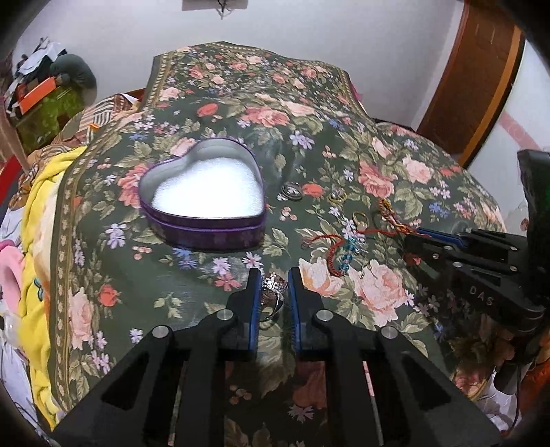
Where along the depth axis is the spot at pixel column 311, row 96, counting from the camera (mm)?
583 millimetres
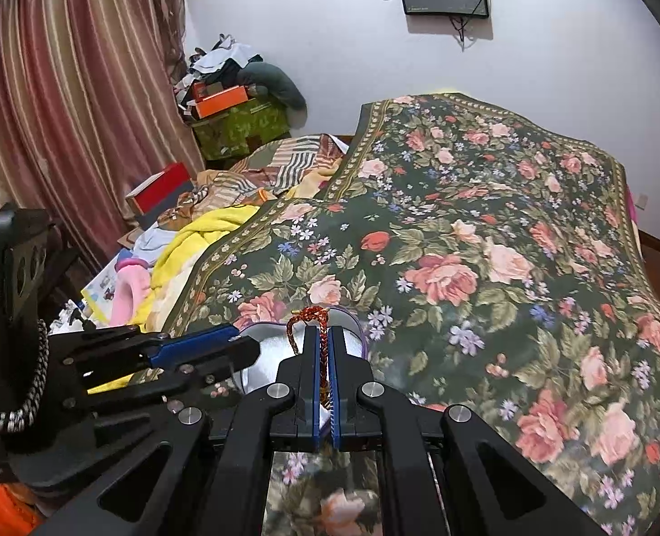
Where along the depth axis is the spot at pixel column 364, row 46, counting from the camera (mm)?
1100 millimetres
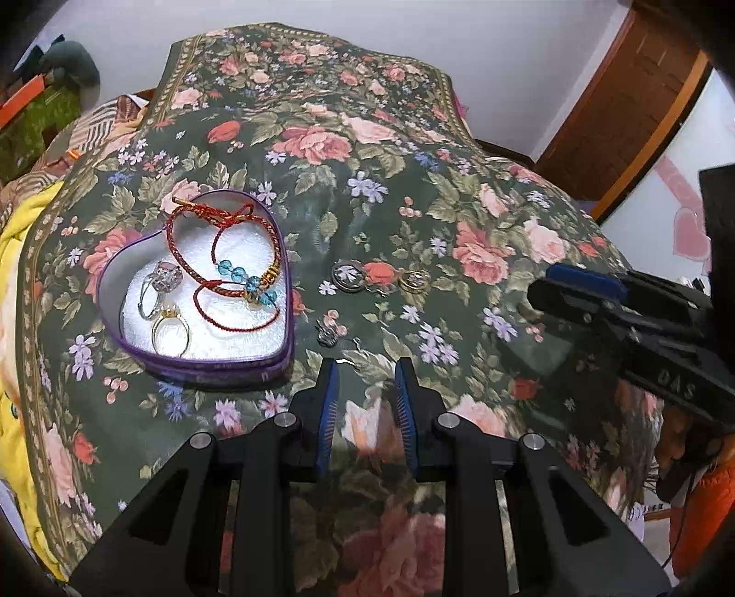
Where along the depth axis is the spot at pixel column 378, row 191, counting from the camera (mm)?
190 millimetres
